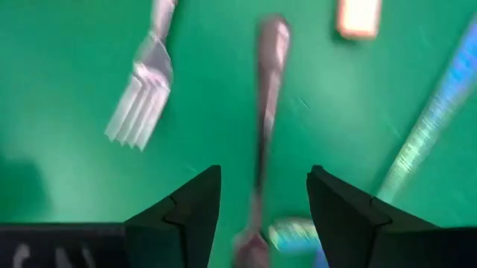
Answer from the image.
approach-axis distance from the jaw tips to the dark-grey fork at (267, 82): 5.1 cm
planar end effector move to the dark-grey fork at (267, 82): 0.6 cm to the right, 3.4 cm up
